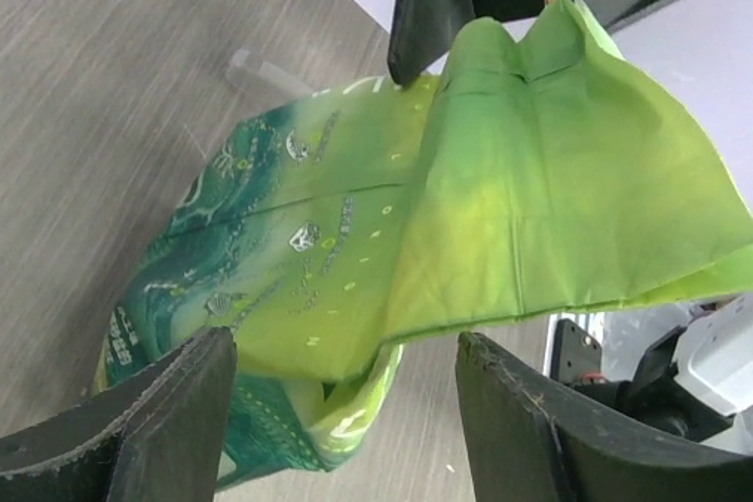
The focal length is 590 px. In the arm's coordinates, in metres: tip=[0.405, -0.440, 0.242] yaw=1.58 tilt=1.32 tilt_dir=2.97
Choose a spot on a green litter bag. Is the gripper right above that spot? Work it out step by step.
Green litter bag: pixel (370, 216)
Where the gripper would land: (108, 430)
Error right in the picture ≈ 0.033 m
Error up in the picture ≈ 0.059 m
Picture right, in the arm's axes = (cos(yaw), sin(yaw)) = (cos(1.58), sin(1.58)) = (-0.009, 1.000)
Picture up, in the arm's axes = (-sin(yaw), cos(yaw)) = (-1.000, -0.009)
Move = error right × picture right + error up × picture up = 0.033 × (-0.009, 1.000) + 0.059 × (-1.000, -0.009) = (-0.059, 0.032) m
Goal = tip + move = (0.405, -0.440) + (-0.059, 0.032) = (0.346, -0.408) m
Distance to move = √((-0.059)² + 0.032²) = 0.067 m
Lined up (within 0.02 m)? 0.067 ≥ 0.02, so no
